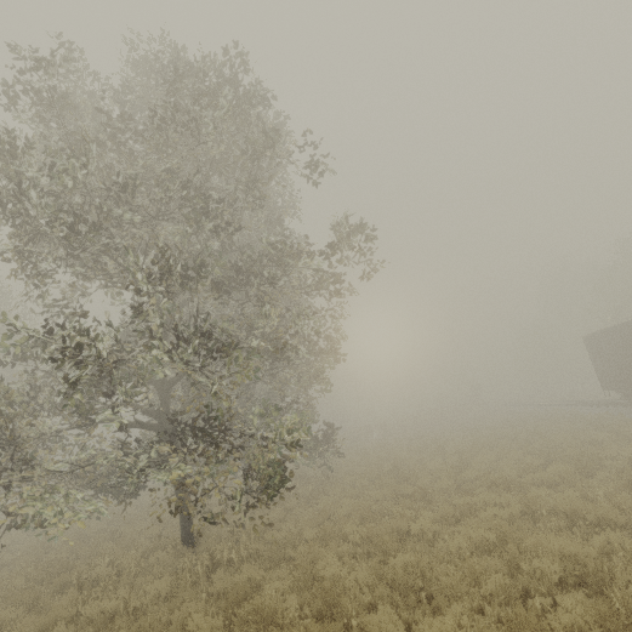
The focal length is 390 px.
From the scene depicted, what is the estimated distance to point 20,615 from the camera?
8.09 meters

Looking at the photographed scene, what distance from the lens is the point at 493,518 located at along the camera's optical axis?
341 inches

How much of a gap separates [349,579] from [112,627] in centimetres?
464

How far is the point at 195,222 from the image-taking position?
9099 millimetres

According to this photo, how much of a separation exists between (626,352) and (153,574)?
2595cm

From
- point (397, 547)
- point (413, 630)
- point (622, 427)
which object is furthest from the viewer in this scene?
point (622, 427)

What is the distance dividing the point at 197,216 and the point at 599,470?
1453cm

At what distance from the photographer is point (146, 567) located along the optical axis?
10.3 m

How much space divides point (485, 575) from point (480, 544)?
151 centimetres

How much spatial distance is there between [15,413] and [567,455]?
56.0ft

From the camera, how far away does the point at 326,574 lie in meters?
7.70

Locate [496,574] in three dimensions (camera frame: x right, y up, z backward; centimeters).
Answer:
(281, -405, -637)

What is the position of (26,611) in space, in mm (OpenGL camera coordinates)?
(-6583, -6673, -8512)

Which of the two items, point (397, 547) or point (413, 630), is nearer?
point (413, 630)

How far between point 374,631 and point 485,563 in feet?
8.43

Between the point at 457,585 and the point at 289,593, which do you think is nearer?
the point at 457,585

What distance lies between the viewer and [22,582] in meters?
10.0

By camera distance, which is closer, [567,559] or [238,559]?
[567,559]

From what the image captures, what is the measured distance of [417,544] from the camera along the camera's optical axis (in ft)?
30.1

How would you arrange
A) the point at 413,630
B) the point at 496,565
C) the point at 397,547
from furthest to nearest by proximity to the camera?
the point at 397,547 → the point at 496,565 → the point at 413,630

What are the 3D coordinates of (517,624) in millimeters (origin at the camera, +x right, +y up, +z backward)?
(2448, -3776, -5010)

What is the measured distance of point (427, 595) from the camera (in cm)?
688
